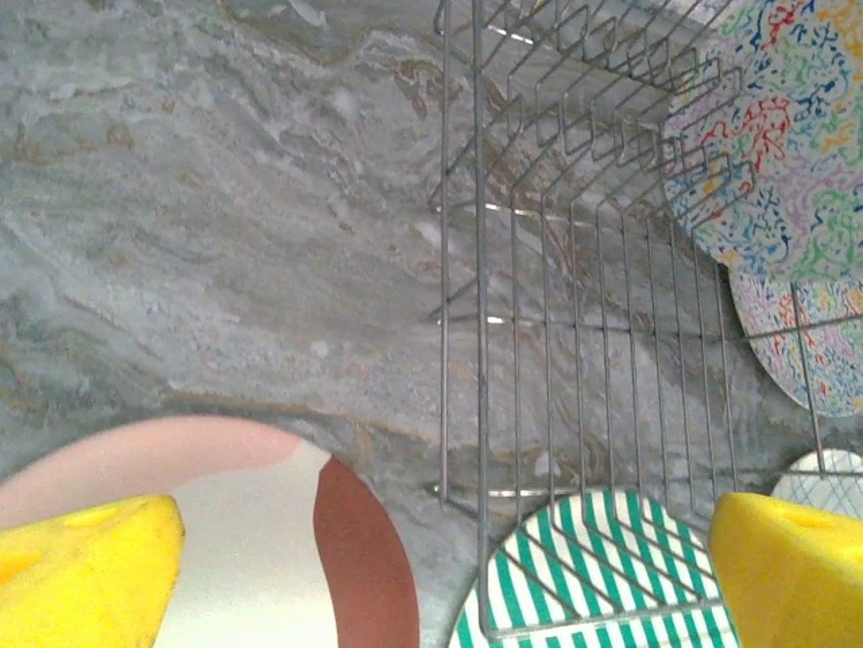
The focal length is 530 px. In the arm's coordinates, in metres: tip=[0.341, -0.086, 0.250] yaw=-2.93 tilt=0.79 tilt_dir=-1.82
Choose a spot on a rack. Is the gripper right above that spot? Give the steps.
Rack: pixel (610, 350)
Where the gripper would land: (280, 476)
Offset right in the image ≈ 0.246 m
Offset up in the image ≈ 0.093 m
Image right, in the arm's axes = (cos(yaw), sin(yaw)) = (cos(-2.93), sin(-2.93)) = (-0.978, -0.210)
Image up, in the arm's axes = (-sin(yaw), cos(yaw)) = (0.210, -0.978)
Move = offset right * image right + offset up * image up = 0.246 * (-0.978, -0.210) + 0.093 * (0.210, -0.978) = (-0.221, -0.143) m
New position = tip + move = (0.341, -0.086) + (-0.221, -0.143) = (0.120, -0.229) m
Distance to move = sqrt((-0.221)^2 + (-0.143)^2) = 0.263 m
Lined up (within 0.02 m)? 0.263 >= 0.02, so no
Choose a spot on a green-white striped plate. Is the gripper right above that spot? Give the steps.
Green-white striped plate: pixel (571, 566)
Where the gripper would land: (280, 476)
Offset right in the image ≈ 0.201 m
Offset up in the image ≈ -0.063 m
Image right, in the arm's axes = (cos(yaw), sin(yaw)) = (cos(-2.93), sin(-2.93)) = (-0.978, -0.210)
Image up, in the arm's axes = (-sin(yaw), cos(yaw)) = (0.210, -0.978)
Move = offset right * image right + offset up * image up = 0.201 * (-0.978, -0.210) + (-0.063) * (0.210, -0.978) = (-0.210, 0.019) m
New position = tip + move = (0.341, -0.086) + (-0.210, 0.019) = (0.131, -0.067) m
Distance to move = sqrt((-0.210)^2 + 0.019^2) = 0.211 m
Lined up (within 0.02 m)? 0.211 >= 0.02, so no
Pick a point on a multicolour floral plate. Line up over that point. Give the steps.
Multicolour floral plate: pixel (765, 182)
Where the gripper would land: (280, 476)
Offset right in the image ≈ 0.345 m
Offset up in the image ≈ 0.220 m
Image right, in the arm's axes = (cos(yaw), sin(yaw)) = (cos(-2.93), sin(-2.93)) = (-0.978, -0.210)
Image up, in the arm's axes = (-sin(yaw), cos(yaw)) = (0.210, -0.978)
Move = offset right * image right + offset up * image up = 0.345 * (-0.978, -0.210) + 0.220 * (0.210, -0.978) = (-0.291, -0.288) m
New position = tip + move = (0.341, -0.086) + (-0.291, -0.288) = (0.050, -0.374) m
Distance to move = sqrt((-0.291)^2 + (-0.288)^2) = 0.409 m
Lined up already (within 0.02 m)? 0.409 >= 0.02, so no
